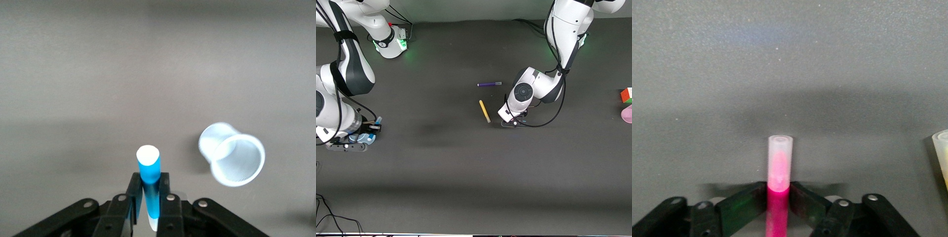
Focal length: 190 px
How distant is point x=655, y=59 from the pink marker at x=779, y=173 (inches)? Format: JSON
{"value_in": 4.1}

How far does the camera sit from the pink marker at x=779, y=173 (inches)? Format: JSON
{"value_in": 4.9}

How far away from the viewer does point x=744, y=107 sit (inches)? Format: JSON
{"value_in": 4.9}

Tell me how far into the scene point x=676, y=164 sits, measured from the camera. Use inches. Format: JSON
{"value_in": 5.3}

